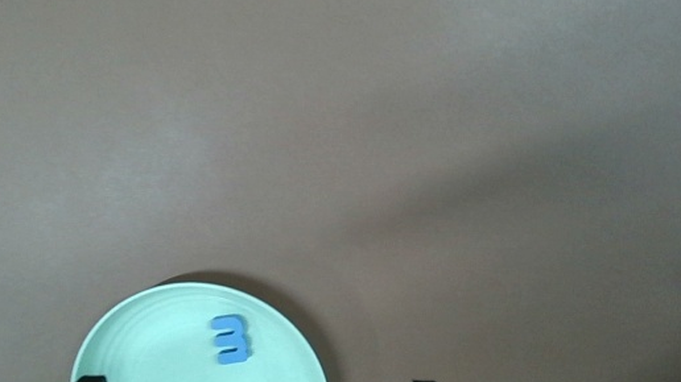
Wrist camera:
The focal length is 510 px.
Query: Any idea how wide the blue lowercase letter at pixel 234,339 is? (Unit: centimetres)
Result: That'd be about 2.7 centimetres.
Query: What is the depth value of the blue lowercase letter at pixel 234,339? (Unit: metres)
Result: 0.392 metres or so.
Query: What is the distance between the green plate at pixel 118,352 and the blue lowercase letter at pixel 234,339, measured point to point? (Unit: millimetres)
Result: ~95 millimetres
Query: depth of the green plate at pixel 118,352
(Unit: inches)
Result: Somewhere near 15.9 inches.
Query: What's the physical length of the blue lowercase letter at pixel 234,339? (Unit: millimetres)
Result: 38 millimetres.
